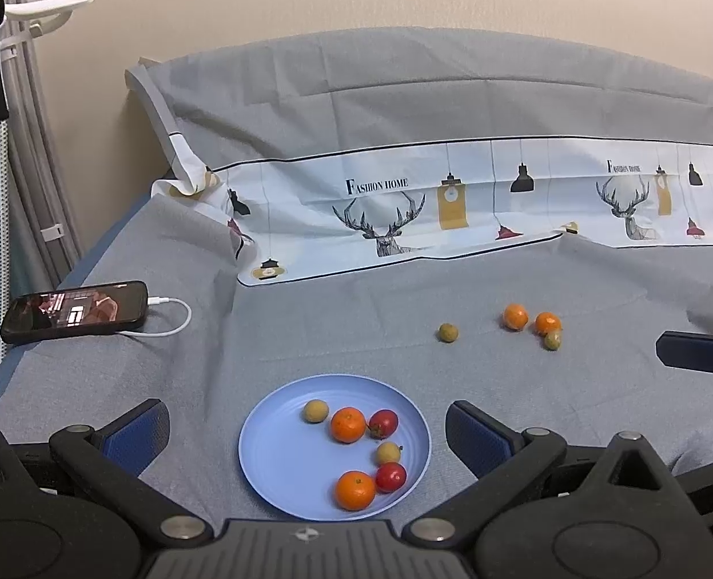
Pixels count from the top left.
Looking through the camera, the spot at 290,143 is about 77.1 centimeters away.
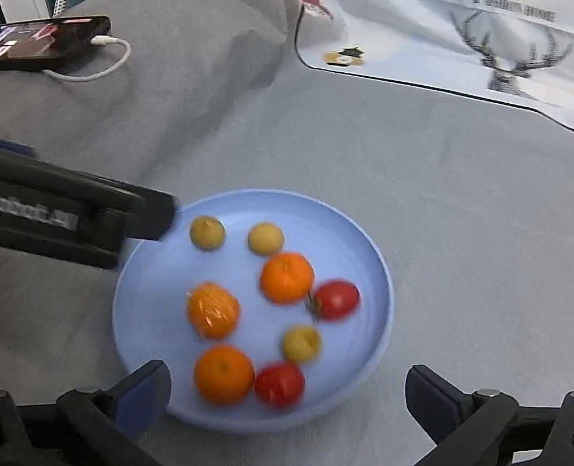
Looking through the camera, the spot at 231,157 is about 42.3 centimeters away.
